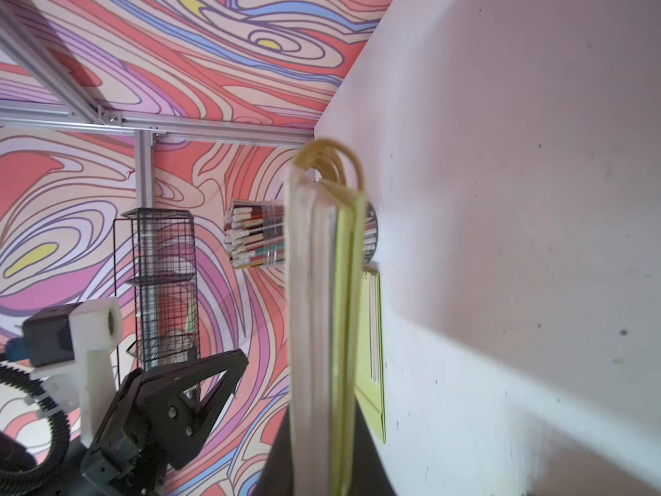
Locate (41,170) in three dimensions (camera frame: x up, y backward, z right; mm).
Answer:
(146, -550, -585)

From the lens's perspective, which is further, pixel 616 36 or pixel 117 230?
pixel 117 230

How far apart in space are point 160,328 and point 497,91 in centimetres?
66.4

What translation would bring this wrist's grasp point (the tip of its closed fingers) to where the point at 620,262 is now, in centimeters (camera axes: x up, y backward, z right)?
(4.4, -4.3, 14.3)

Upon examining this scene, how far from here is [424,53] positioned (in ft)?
0.89

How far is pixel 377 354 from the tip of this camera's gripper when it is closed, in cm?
29.5

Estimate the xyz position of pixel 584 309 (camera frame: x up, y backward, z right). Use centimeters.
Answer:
(-3.1, -15.2, 13.8)

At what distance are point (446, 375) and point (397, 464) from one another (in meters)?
0.17

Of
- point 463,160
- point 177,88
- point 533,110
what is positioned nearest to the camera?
point 533,110

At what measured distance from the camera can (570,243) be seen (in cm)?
15.7

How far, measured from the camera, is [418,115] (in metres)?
0.28

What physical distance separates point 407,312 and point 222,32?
1.425 feet

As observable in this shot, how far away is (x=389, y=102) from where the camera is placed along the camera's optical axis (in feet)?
1.11

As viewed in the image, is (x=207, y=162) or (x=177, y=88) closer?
(x=177, y=88)

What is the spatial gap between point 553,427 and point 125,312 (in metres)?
0.71

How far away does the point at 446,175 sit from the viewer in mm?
247

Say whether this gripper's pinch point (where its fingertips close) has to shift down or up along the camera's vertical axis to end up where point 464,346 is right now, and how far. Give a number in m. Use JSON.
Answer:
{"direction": "down", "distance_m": 0.026}

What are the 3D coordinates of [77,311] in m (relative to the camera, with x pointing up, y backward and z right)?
(-0.042, -0.193, -0.179)

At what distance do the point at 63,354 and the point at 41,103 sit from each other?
0.60 metres

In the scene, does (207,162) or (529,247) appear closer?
(529,247)

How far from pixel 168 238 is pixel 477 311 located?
2.005 feet

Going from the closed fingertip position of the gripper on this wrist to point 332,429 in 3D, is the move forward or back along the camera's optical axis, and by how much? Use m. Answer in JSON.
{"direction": "back", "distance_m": 0.032}

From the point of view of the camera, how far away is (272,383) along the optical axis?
2.255ft

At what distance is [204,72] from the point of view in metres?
0.48

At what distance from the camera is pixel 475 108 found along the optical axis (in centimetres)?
21.6

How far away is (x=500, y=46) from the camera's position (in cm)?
19.4

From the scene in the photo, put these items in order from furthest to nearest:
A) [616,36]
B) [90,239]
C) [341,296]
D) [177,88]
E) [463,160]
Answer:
[90,239], [177,88], [463,160], [616,36], [341,296]
